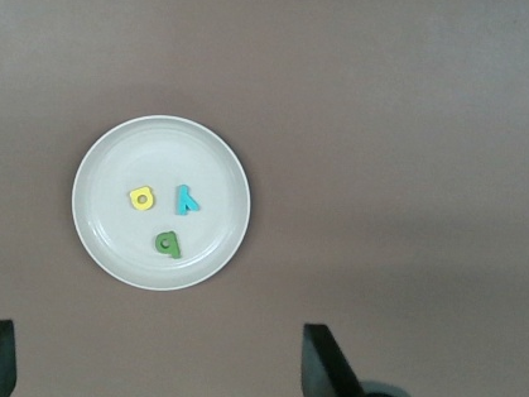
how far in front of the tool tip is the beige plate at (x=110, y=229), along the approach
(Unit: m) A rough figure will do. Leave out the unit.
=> 0.40
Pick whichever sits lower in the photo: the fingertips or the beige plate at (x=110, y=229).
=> the fingertips
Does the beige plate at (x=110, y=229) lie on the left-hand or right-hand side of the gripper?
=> left
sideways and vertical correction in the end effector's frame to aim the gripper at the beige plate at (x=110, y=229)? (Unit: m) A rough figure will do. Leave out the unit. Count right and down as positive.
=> [-0.08, 0.07]
